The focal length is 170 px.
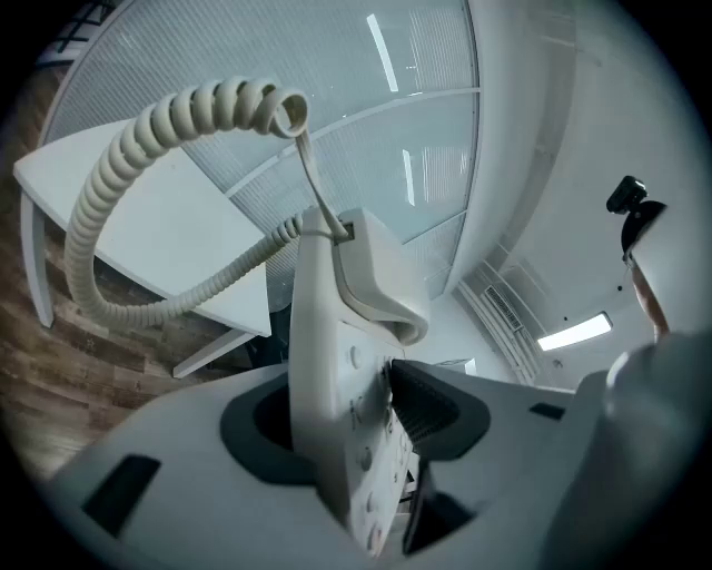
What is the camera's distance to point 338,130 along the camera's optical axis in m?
0.594

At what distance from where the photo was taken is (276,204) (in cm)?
75.5

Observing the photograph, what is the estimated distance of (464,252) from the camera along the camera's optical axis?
6.778 feet

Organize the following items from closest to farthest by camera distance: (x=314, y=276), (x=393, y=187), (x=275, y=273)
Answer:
(x=314, y=276)
(x=393, y=187)
(x=275, y=273)

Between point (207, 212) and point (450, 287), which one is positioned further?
point (450, 287)

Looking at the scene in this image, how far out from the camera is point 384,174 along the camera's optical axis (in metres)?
0.856

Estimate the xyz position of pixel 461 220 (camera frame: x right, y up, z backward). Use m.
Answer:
(1.060, 0.642, -1.498)

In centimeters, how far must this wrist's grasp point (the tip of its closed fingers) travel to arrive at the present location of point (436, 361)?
352.4

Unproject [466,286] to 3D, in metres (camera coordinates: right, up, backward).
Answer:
(2.151, -0.059, -2.965)

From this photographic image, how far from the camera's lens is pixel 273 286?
122.1 centimetres

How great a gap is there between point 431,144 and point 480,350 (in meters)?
3.641

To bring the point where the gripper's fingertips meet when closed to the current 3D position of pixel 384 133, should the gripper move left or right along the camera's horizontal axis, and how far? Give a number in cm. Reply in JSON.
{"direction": "right", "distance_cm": 12.7}

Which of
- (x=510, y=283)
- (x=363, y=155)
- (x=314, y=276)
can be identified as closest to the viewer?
(x=314, y=276)

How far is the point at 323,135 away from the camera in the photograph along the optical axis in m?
0.586

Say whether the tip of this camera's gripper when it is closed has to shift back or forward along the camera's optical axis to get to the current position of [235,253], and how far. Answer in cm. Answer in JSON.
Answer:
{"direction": "forward", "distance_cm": 40.7}

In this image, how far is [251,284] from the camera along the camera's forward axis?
20.92 inches

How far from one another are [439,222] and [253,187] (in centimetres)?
144.0

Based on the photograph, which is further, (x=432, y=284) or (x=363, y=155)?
(x=432, y=284)

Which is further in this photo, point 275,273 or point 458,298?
point 458,298

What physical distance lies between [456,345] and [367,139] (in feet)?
11.734

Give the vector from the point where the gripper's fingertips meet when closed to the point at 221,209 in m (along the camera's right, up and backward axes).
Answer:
(-0.538, 0.343, -0.411)

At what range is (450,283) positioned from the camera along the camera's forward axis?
286.4cm

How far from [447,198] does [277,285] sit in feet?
5.024

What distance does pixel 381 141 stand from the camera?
2.291 feet

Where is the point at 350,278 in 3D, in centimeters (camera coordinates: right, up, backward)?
(-0.3, 0.2, -7.0)

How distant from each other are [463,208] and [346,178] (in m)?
1.209

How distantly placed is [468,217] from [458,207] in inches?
10.26
